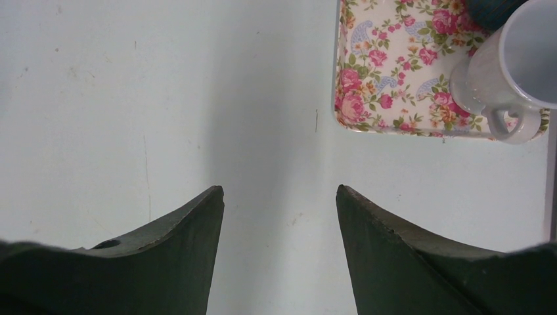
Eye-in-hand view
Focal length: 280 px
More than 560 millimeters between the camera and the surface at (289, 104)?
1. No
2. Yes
1. No
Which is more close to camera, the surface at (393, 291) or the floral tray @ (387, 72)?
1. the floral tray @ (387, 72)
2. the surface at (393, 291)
2. the surface at (393, 291)
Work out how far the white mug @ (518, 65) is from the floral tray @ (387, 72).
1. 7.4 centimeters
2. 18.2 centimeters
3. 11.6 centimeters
3. 11.6 centimeters
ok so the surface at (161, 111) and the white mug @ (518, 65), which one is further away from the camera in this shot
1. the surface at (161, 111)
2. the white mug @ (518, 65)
1. the surface at (161, 111)
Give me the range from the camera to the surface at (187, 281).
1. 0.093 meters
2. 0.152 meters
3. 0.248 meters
1. 0.093 meters
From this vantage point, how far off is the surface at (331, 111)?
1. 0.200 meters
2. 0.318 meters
2. 0.318 meters
